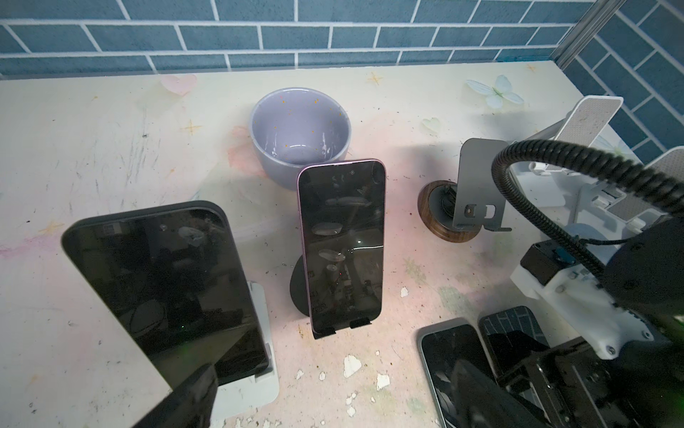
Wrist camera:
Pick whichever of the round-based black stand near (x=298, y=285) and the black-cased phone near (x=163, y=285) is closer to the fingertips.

The black-cased phone

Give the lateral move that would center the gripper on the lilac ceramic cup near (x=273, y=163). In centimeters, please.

6.0 cm to the left

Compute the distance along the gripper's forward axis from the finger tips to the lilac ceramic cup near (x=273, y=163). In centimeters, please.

20.0 cm

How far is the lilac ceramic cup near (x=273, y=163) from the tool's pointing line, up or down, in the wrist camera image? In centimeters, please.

3.5 cm up

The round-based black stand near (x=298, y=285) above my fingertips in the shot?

Yes

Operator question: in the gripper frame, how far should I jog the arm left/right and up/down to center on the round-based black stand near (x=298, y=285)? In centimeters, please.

3.8 cm to the left / 8.7 cm down

